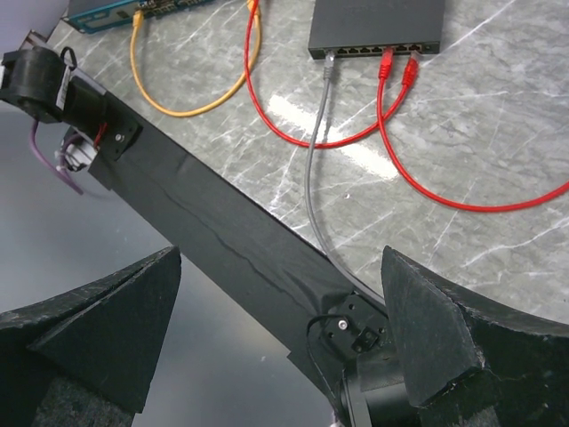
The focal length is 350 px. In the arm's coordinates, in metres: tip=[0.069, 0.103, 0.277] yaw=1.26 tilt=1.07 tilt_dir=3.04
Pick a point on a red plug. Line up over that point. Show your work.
Red plug: pixel (386, 66)
Where the gripper would land: (373, 262)
Offset right in the picture ~ 0.025 m
Offset up in the picture ~ 0.230 m
Picture right, in the arm's axes = (cos(yaw), sin(yaw)) = (cos(1.26), sin(1.26)) = (0.306, 0.952)
Picture up, in the arm's axes = (-sin(yaw), cos(yaw)) = (-0.952, 0.306)
Move = offset right * picture right + offset up * picture up = 0.025 * (0.306, 0.952) + 0.230 * (-0.952, 0.306) = (-0.211, 0.094) m
Goal = tip + move = (0.069, 0.103) + (-0.211, 0.094) = (-0.142, 0.197) m
Distance to move = sqrt((-0.211)**2 + 0.094**2) = 0.231 m
Lined up already (within 0.02 m)? 0.231 >= 0.02, so no
